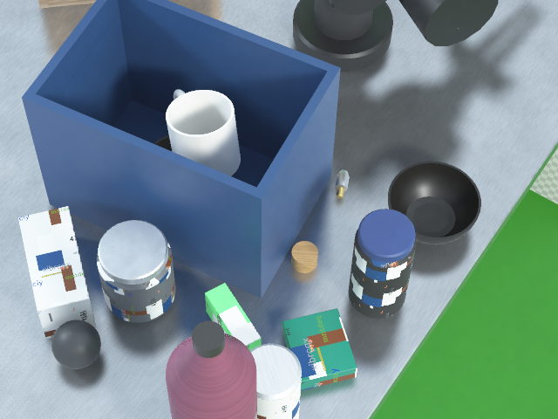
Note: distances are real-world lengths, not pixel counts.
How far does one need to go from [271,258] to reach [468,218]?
0.260 meters

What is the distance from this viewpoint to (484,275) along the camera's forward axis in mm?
2439

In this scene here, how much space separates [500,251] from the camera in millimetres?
2468

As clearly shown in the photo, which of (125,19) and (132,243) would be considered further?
(125,19)

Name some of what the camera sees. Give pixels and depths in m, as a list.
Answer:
- box (56,269): 1.448 m
- ball (76,344): 1.416 m

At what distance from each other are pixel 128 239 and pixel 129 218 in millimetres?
80

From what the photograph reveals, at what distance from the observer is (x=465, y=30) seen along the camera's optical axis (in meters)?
1.581

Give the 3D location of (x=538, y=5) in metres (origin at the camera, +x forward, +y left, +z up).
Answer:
(1.771, -0.368, 0.289)

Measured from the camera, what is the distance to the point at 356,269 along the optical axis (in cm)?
143.2

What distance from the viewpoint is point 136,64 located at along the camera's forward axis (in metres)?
1.594

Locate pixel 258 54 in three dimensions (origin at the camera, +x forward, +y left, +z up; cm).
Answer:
(145.7, 2.4, 18.1)

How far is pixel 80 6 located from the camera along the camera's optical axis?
5.773 ft

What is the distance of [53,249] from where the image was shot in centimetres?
146.2

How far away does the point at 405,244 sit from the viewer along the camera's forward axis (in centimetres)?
138.4

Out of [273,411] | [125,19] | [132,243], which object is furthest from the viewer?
[125,19]

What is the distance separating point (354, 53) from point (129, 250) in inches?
17.71

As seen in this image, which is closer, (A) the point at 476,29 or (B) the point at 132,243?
(B) the point at 132,243

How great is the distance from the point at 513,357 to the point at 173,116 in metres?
1.107
